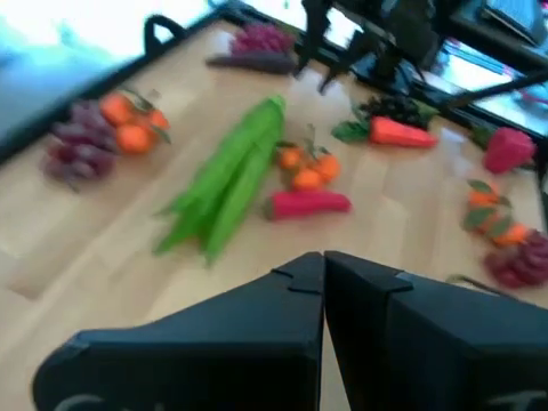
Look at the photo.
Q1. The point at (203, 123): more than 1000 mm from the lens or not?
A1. No.

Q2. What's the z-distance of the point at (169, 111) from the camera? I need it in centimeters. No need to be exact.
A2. Somewhere near 57 cm.

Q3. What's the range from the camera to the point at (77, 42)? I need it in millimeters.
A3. Close to 652 mm.

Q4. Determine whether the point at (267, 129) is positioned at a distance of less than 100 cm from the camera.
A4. Yes.

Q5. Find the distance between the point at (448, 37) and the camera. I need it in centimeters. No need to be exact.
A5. Estimated at 103 cm.

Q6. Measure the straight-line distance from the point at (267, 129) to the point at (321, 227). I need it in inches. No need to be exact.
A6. I get 6 in.

